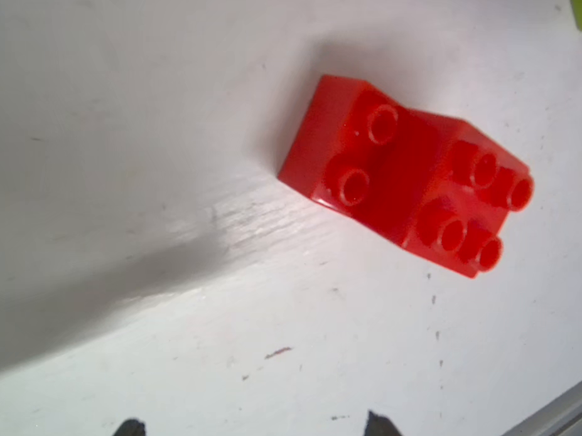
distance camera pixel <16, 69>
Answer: 84 mm
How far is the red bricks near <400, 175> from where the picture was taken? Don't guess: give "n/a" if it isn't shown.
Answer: 109 mm
